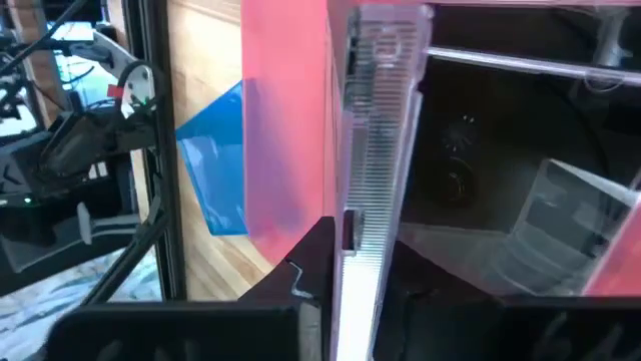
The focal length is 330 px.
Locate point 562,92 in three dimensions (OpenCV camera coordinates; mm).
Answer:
(100, -37, 132)

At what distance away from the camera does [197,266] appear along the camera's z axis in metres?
0.528

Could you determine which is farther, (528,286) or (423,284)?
(528,286)

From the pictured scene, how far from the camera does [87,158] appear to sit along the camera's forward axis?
341mm

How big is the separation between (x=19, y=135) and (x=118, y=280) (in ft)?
0.787

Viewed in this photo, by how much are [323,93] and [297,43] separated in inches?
1.54

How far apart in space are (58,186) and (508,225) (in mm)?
403

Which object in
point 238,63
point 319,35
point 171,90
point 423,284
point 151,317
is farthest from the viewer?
point 171,90

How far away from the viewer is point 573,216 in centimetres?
14.2

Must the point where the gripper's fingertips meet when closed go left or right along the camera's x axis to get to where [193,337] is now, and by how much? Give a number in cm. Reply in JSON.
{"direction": "left", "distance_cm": 2.4}

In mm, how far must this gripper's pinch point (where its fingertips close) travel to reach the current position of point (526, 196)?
97

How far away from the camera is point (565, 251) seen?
14.6cm

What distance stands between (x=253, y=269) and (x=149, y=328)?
14.60 inches

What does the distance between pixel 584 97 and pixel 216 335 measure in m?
0.158

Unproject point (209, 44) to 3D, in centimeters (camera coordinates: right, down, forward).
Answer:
(-10.5, -13.2, 31.1)

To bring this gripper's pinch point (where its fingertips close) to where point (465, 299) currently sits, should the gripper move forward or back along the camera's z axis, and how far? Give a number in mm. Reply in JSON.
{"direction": "back", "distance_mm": 55}

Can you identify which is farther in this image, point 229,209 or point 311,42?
point 229,209

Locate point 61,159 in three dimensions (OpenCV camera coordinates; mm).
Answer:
(-260, -22, 325)

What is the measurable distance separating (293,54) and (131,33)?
25.8 centimetres

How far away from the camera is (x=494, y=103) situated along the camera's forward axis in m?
0.147

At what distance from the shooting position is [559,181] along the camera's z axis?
0.467 feet

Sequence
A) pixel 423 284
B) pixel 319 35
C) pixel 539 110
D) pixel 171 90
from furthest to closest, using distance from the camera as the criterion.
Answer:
pixel 171 90
pixel 319 35
pixel 539 110
pixel 423 284

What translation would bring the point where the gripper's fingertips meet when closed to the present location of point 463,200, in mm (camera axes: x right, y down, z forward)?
(64, -9, 59)

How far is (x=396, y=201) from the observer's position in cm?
6.5

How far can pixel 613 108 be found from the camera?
0.408 feet

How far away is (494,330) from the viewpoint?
3.5 cm

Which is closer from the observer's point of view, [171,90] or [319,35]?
[319,35]
